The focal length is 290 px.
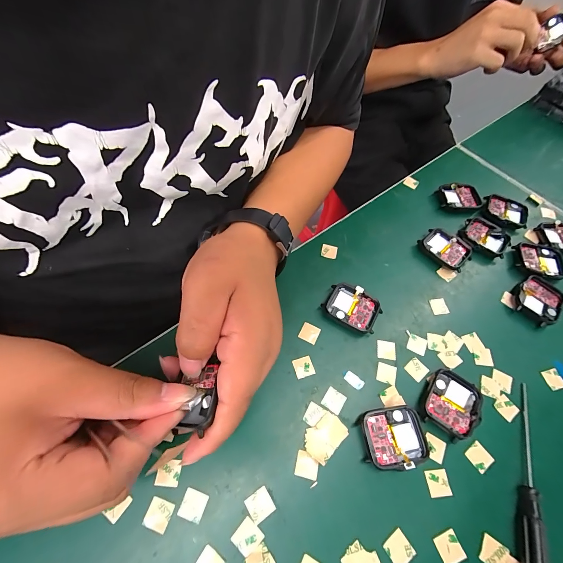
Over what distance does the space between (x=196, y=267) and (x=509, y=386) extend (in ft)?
0.86

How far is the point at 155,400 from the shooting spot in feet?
0.52

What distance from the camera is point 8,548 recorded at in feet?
0.56

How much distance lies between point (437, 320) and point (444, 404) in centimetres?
7.5

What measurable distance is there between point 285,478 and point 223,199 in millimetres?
225

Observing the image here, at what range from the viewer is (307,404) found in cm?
21.8

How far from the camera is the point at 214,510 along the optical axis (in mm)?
184

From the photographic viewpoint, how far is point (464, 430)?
0.685 ft

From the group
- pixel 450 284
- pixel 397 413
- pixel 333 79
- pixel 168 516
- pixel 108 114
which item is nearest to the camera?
pixel 108 114

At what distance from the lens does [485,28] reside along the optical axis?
396 millimetres

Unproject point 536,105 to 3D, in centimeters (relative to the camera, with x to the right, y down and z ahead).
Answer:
(39.8, -27.5, 44.5)

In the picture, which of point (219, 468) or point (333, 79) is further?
point (333, 79)

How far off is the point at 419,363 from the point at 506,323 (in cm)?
10.0

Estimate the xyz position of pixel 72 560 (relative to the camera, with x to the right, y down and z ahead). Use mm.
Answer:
(-124, 165, 169)

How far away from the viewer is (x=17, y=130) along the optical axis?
146mm

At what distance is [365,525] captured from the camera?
185mm

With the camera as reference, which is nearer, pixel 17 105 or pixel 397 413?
pixel 17 105

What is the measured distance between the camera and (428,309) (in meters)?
0.27

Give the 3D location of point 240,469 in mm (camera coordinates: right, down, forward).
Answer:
(-29, 130, 197)

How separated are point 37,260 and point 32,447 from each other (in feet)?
0.46

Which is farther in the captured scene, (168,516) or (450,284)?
(450,284)

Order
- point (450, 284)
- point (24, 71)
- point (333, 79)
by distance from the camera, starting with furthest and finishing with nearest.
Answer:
point (450, 284)
point (333, 79)
point (24, 71)

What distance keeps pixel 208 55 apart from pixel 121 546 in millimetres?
297
